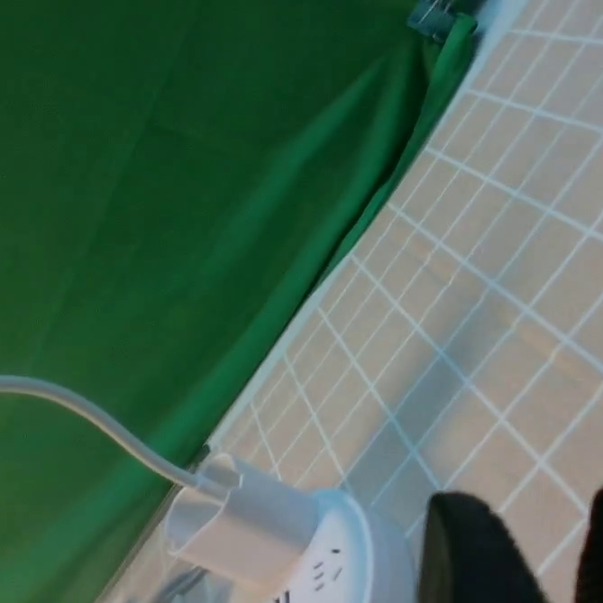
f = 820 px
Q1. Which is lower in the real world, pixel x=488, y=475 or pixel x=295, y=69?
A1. Pixel x=488, y=475.

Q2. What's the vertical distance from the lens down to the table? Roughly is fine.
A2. Around 27 cm.

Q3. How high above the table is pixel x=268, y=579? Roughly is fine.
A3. Around 3 cm.

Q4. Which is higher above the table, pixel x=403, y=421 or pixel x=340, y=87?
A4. Pixel x=340, y=87.

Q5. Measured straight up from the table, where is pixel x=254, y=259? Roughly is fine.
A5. Around 5 cm.

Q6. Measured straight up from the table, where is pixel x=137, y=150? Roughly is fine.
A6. Around 17 cm.

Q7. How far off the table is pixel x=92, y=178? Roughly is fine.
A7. Around 19 cm.

